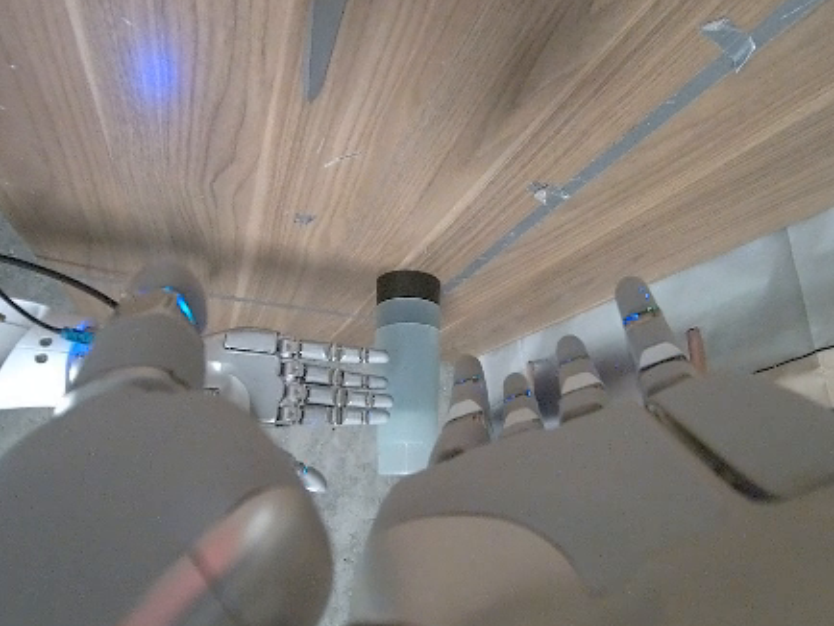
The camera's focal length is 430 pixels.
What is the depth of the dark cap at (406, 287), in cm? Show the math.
Physical span ≈ 8.5 cm
Edges: (377, 287), (441, 287)
Apparent span = 441 − 377 = 64 px
Distance from the camera = focal length × physical span / apparent span = 430 × 8.5 / 64 = 57.1 cm
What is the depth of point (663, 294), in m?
0.62
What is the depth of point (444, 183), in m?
0.39
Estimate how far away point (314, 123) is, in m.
0.32
